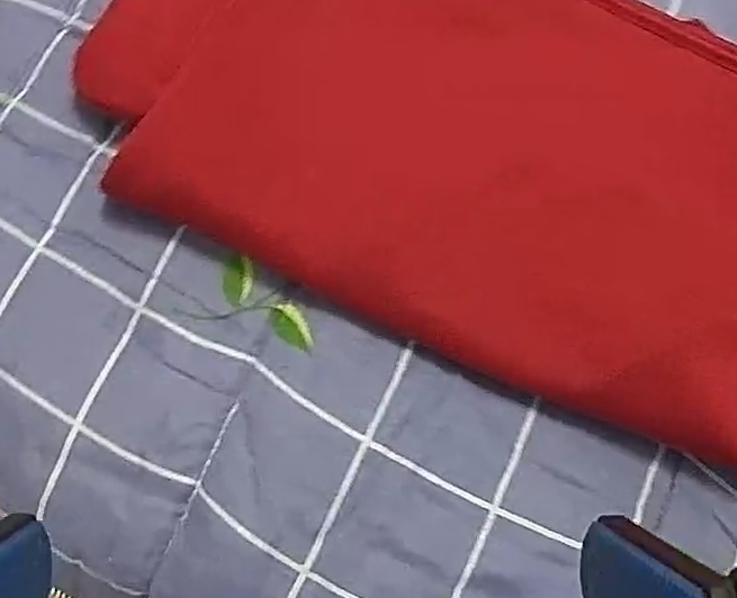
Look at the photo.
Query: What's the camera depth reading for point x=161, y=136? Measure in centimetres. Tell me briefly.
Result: It's about 42 cm away.
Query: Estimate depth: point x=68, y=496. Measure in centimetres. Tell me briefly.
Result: Estimated at 40 cm.
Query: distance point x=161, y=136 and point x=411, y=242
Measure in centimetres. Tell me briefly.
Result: Looks like 14 cm.
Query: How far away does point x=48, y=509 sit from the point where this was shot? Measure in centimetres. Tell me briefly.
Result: The depth is 40 cm.
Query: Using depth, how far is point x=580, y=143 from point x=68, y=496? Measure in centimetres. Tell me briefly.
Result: 34 cm
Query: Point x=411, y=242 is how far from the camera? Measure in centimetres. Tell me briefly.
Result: Depth: 44 cm.
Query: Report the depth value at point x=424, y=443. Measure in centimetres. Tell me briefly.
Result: Somewhere near 41 cm.
